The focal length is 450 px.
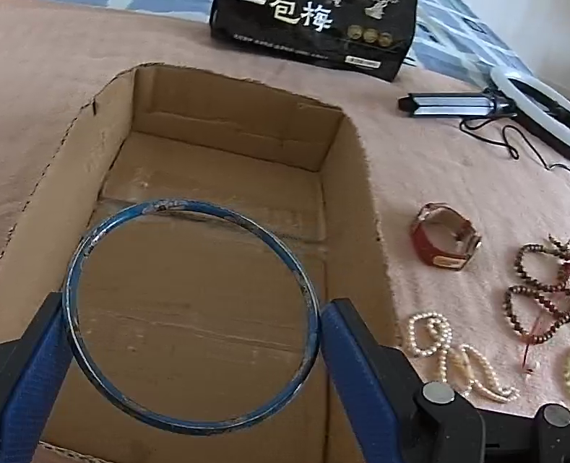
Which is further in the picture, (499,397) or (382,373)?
(499,397)

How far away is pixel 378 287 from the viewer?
0.733ft

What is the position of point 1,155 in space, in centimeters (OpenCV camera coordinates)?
(-20.3, -5.3, 27.2)

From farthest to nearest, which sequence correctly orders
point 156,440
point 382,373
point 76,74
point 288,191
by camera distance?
point 76,74 → point 288,191 → point 156,440 → point 382,373

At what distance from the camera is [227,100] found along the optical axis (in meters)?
0.316

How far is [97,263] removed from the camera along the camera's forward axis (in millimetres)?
239

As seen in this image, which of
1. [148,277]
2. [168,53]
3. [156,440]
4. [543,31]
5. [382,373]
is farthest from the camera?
[543,31]

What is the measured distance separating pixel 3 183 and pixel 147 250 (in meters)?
0.115

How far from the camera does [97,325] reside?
217 millimetres

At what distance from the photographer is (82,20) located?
1.397 feet

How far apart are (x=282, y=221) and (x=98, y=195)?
0.125 metres

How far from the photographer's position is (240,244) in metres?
0.283

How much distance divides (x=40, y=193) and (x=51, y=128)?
0.144 metres

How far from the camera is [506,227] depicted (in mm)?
396

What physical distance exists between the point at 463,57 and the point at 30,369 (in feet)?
2.770

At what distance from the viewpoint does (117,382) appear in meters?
0.202

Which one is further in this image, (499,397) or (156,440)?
(499,397)

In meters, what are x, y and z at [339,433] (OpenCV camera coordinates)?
(0.031, 0.100, 0.205)

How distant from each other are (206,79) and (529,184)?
0.386 m

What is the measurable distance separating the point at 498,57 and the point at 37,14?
2.917 feet

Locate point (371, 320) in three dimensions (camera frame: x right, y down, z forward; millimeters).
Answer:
(44, 44, 219)

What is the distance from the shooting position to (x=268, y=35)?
0.457 meters

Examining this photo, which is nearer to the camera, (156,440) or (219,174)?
(156,440)
